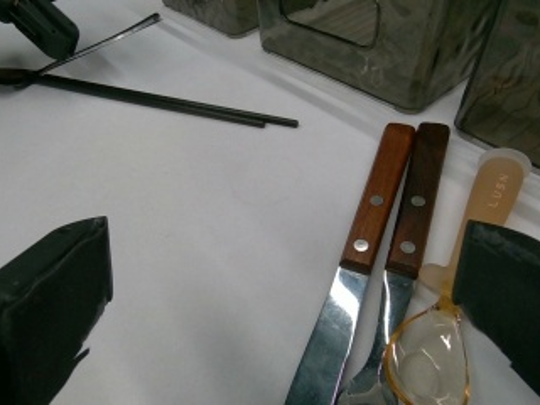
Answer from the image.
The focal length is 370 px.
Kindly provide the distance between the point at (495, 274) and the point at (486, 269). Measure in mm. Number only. 2
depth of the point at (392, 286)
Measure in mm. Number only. 148
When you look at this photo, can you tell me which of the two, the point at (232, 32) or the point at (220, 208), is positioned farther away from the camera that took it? point at (232, 32)
